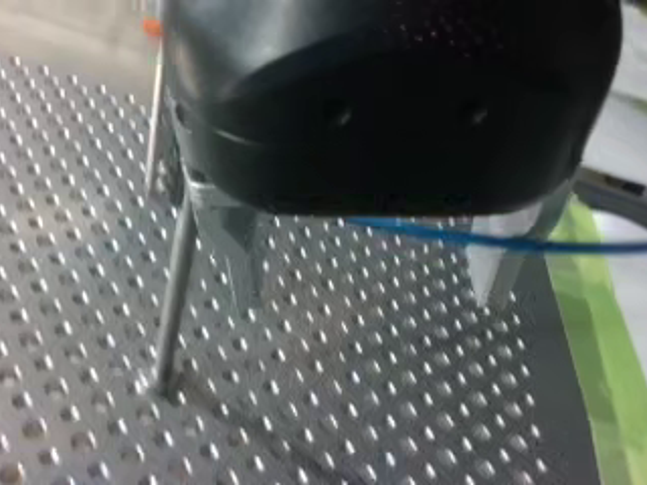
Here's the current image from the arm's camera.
By my estimate, the upright post @ (174, 281) is 0.24 m from the camera.
The camera sees the surface at (158, 275) at a depth of 0.33 m.
The surface at (358, 308) sits 0.35 m from the camera.
The z-distance from the camera to the surface at (579, 314) is 0.40 m.
The surface at (189, 265) has a depth from the camera of 0.23 m.
